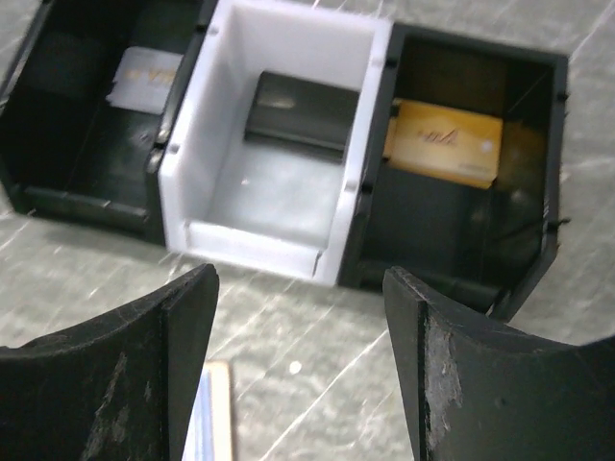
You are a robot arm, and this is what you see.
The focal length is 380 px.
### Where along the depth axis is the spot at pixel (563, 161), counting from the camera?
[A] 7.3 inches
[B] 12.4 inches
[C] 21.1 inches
B

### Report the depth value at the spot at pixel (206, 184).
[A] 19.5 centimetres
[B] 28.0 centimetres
B

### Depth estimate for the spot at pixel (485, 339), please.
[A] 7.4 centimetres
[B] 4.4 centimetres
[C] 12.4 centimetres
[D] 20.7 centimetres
A

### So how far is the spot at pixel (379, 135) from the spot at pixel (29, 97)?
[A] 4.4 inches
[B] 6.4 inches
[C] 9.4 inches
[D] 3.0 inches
C

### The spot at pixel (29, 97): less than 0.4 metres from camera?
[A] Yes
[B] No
A

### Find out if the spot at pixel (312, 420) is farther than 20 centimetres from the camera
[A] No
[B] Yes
B

